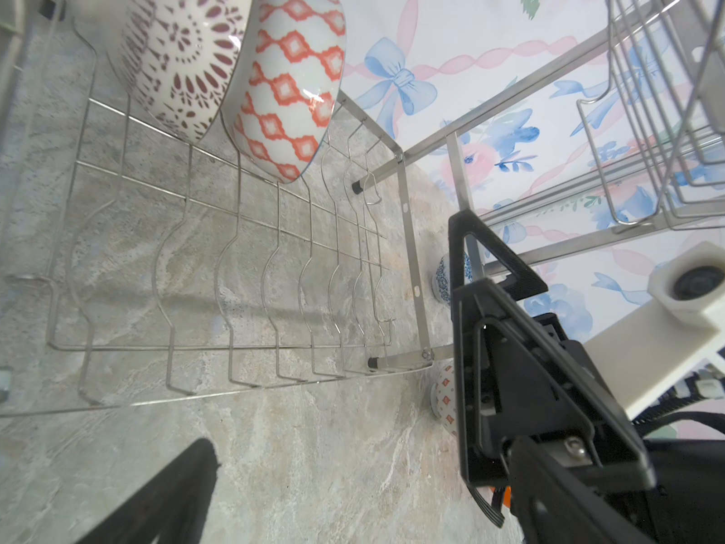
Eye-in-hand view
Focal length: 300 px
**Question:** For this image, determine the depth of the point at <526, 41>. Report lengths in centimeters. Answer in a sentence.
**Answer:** Along the camera's viewing axis, the point at <526, 41> is 45.4 centimeters out.

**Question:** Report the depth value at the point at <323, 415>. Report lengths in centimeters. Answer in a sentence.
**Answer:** The distance from the camera to the point at <323, 415> is 29.3 centimeters.

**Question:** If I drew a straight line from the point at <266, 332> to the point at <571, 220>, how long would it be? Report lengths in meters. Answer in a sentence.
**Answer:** A straight line from the point at <266, 332> to the point at <571, 220> would be 0.799 meters long.

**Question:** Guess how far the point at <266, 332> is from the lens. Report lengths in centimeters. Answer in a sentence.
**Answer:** The estimated depth of the point at <266, 332> from the camera is 26.7 centimeters.

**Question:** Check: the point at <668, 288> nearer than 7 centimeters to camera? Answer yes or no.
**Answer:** no

